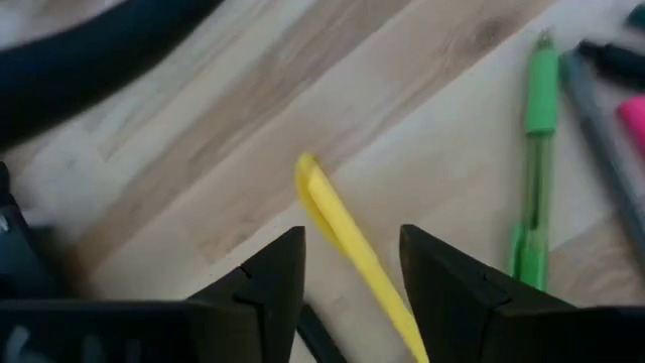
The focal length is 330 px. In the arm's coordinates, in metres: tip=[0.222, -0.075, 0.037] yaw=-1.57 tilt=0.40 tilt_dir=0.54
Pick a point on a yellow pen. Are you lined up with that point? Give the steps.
Yellow pen: at (352, 247)
Spot straight below the gripper: (369, 222)
Error right in the image: about -0.008 m
Error up in the image: about -0.012 m
Image right, in the arm's axes = (cos(yaw), sin(yaw)) = (cos(-1.57), sin(-1.57)) = (0.001, -1.000)
Image up, in the arm's axes = (-sin(yaw), cos(yaw)) = (1.000, 0.001)
Move = error right * image right + error up * image up = -0.008 * (0.001, -1.000) + (-0.012) * (1.000, 0.001) = (-0.012, 0.008) m
Goal = tip + move = (0.222, -0.075) + (-0.012, 0.008) = (0.210, -0.067) m
Length of the move = sqrt((-0.012)^2 + 0.008^2) = 0.014 m
Lined up (within 0.02 m)? 0.014 < 0.02, so yes
